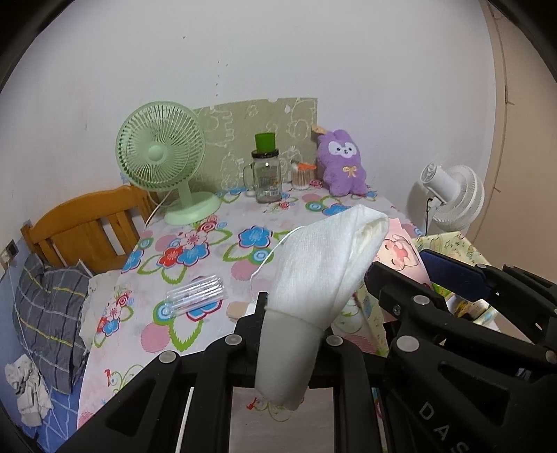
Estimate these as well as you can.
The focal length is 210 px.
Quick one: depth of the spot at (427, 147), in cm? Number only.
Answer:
68.3
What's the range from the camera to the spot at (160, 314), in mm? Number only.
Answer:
303
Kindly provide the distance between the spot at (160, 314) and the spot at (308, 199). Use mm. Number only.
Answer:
466
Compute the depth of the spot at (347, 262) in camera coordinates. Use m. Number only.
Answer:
0.073
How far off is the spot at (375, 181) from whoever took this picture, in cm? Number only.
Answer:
75.2
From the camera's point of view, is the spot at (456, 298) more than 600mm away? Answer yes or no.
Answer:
No.
